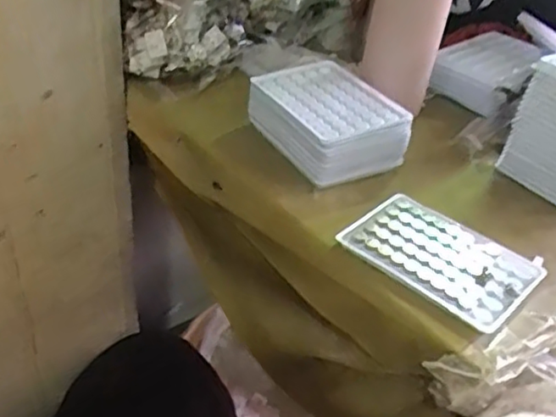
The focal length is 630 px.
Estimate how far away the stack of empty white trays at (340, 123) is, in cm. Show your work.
Opposite edges: (253, 76), (391, 169)
Physical size ≈ 15.7 cm
Size in the image = √((391 − 253)² + (169 − 76)²) = 166 px
Distance = focal length × physical size ÷ size in the image = 630 × 15.7 ÷ 166 = 59.6 cm
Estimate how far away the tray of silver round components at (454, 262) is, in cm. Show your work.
Opposite edges: (368, 212), (521, 304)
Physical size ≈ 13.7 cm
Size in the image = √((521 − 368)² + (304 − 212)²) = 179 px
Distance = focal length × physical size ÷ size in the image = 630 × 13.7 ÷ 179 = 48.2 cm
